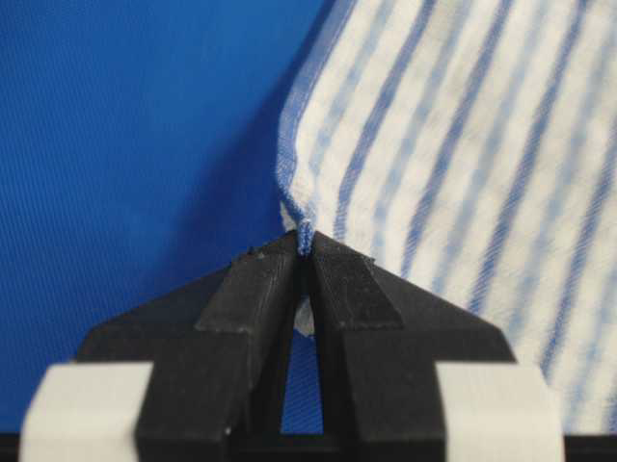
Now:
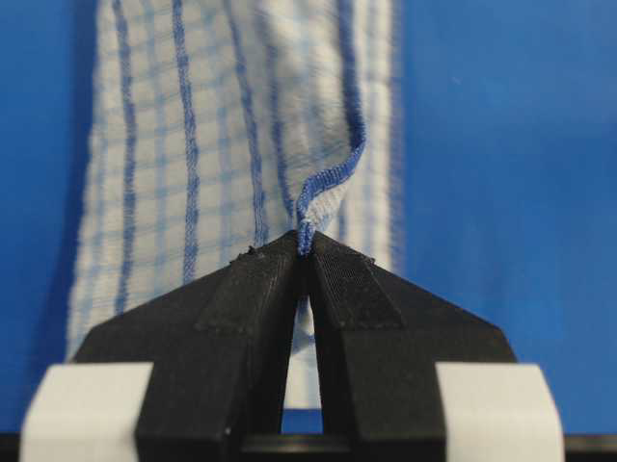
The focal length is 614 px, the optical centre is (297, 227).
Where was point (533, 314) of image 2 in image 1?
out of view
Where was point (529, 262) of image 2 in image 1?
out of view
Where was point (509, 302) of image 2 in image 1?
out of view
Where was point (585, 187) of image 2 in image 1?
out of view
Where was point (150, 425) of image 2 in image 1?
on the gripper
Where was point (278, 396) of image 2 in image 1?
on the gripper
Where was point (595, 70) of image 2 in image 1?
out of view
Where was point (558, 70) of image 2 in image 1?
out of view
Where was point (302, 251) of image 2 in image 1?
on the gripper
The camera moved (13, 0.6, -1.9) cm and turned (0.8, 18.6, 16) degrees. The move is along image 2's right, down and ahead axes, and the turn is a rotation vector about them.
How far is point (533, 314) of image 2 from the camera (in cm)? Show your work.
Same point in image 1: out of view, so can't triangulate
Depth ≈ 28.2 cm
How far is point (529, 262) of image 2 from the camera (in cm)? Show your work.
Same point in image 1: out of view, so can't triangulate
Depth ≈ 29.1 cm
